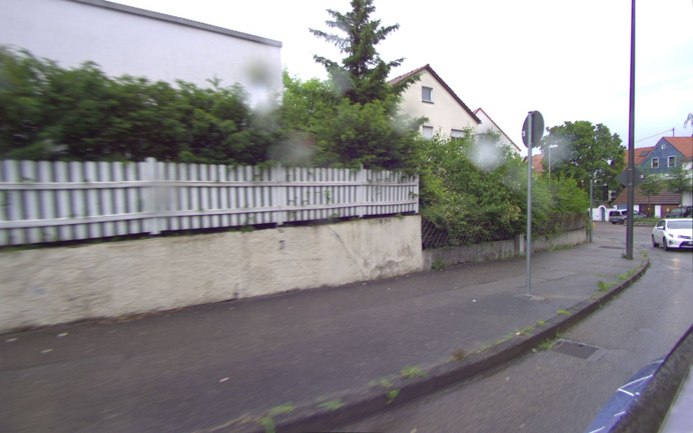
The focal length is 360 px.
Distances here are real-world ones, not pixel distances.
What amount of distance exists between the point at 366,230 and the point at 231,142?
3.05 m

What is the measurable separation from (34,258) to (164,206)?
4.56ft

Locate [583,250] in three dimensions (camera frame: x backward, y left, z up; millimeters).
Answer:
(-13668, -9197, -1422)

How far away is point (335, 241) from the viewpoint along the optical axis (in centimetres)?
637

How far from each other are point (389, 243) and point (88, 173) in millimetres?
5203

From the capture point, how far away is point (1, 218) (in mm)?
3722

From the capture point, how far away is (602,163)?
54.5 meters

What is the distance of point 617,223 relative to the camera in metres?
42.0

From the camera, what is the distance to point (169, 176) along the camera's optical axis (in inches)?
185

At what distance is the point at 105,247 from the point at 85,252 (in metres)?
0.19

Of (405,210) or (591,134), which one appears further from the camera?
(591,134)

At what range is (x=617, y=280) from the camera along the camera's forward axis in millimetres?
7404

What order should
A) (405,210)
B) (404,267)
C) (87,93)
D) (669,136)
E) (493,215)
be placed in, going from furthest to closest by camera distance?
1. (669,136)
2. (493,215)
3. (405,210)
4. (404,267)
5. (87,93)

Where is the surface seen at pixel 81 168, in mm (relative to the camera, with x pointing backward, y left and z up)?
(-4112, 2993, 481)

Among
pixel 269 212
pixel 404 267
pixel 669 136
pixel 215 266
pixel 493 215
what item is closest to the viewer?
pixel 215 266

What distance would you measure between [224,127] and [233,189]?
94cm

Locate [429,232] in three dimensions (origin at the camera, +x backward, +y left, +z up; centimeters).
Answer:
(-872, -213, -48)

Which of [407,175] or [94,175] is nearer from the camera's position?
[94,175]

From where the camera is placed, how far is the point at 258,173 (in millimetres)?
5776

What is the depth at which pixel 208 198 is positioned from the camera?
197 inches

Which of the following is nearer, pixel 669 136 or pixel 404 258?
pixel 404 258

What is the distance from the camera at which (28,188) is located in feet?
12.5

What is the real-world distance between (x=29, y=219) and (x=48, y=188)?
365 mm
